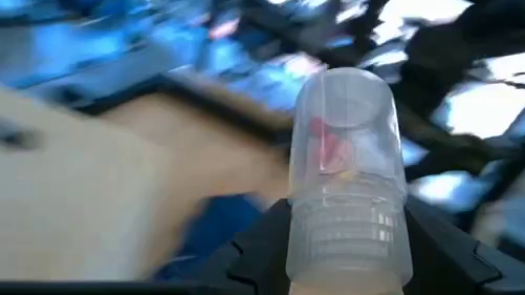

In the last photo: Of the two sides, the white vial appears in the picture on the right.
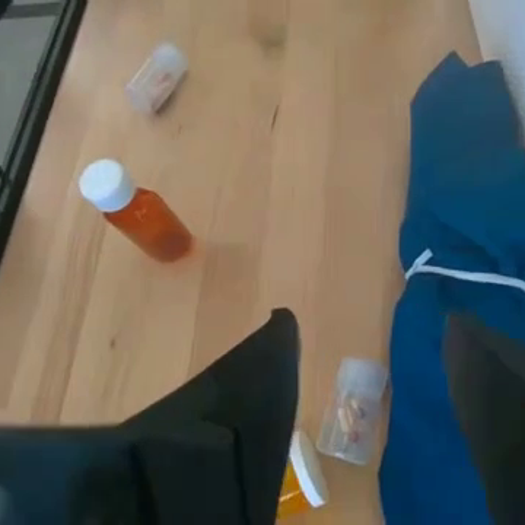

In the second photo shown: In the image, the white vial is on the left.
